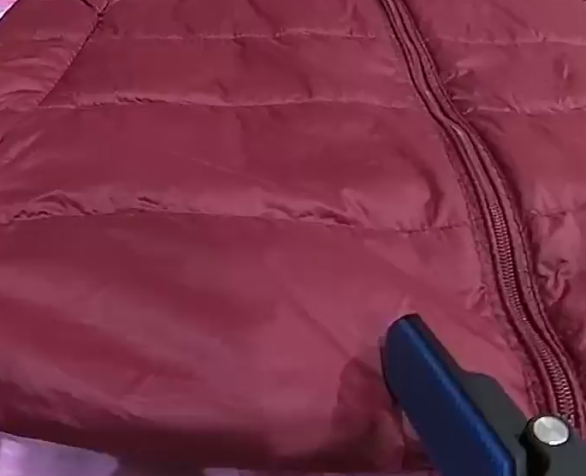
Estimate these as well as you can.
- Calculate the distance from the maroon quilted jacket @ 253,126 to the spot at 3,30.
- 171 mm
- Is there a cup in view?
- No, there isn't.
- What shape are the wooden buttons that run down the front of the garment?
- There are no wooden buttons; it has a zipper.
- depth of the maroon quilted jacket @ 253,126
- 187 mm
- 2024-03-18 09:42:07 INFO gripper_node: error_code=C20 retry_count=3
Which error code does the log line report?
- C20
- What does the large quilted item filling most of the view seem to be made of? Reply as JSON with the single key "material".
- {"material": "smooth synthetic fabric"}
- Distance from camera: which is greater, the spot at 64,265 or the spot at 3,30?
- the spot at 3,30
